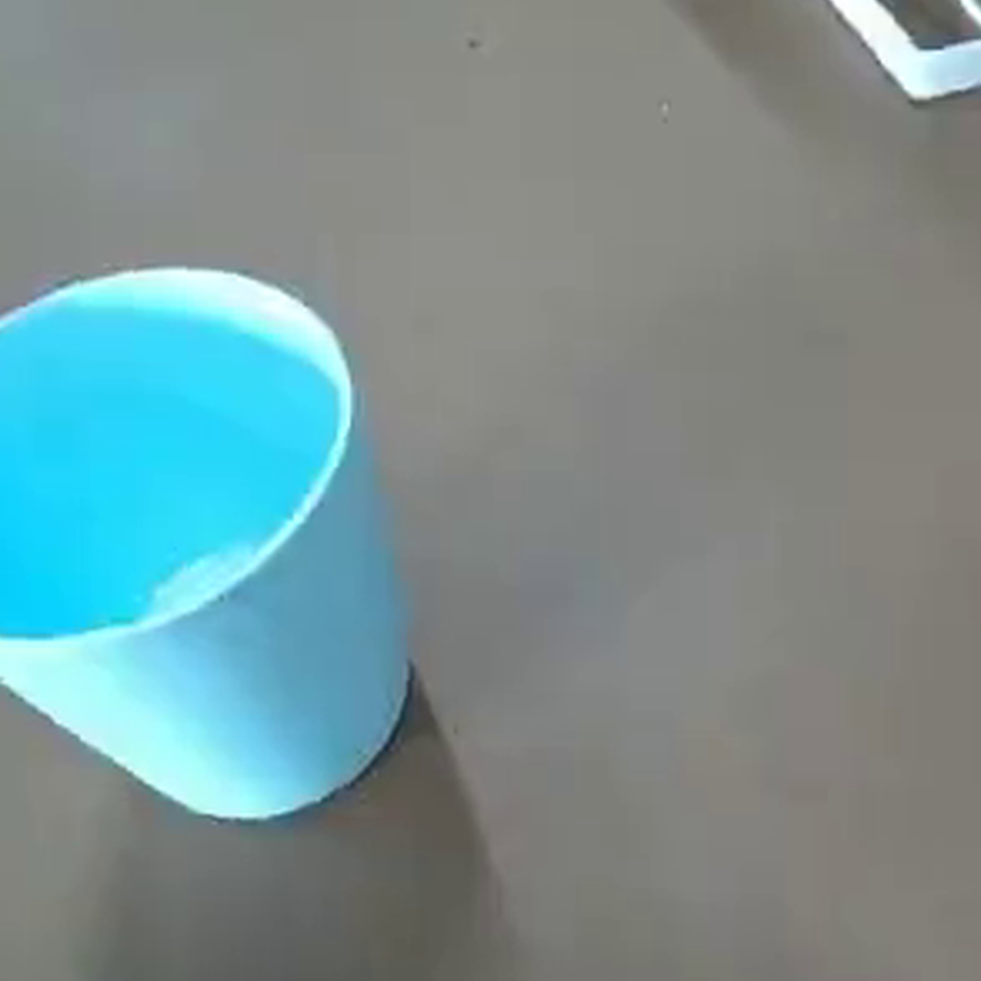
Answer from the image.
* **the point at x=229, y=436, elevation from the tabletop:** 0.050 m
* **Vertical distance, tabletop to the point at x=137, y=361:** 0.071 m
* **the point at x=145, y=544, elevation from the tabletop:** 0.029 m
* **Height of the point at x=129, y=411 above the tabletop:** 0.061 m
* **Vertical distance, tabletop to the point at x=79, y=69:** 0.000 m
